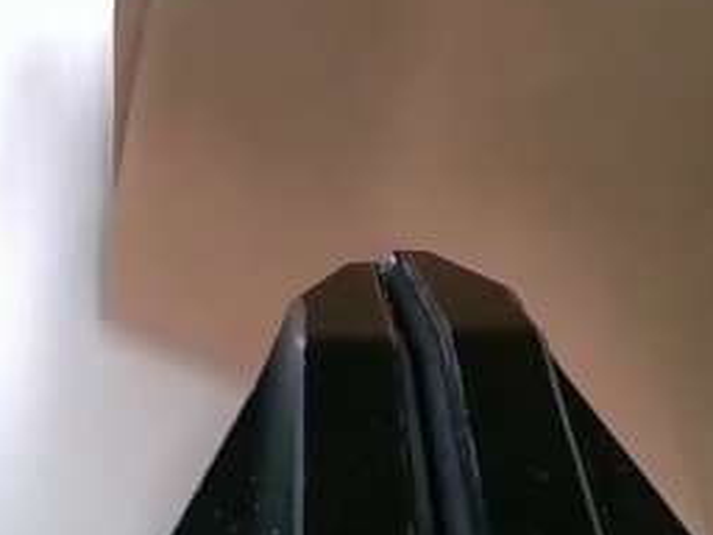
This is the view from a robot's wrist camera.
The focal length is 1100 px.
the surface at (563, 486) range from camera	2.5 inches
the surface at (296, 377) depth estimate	2.8 inches
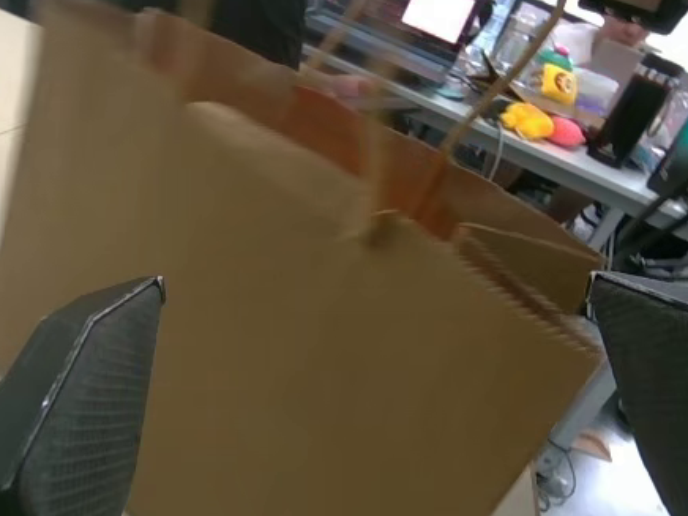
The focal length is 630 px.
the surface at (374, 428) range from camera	7.1 inches
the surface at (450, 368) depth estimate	6.5 inches
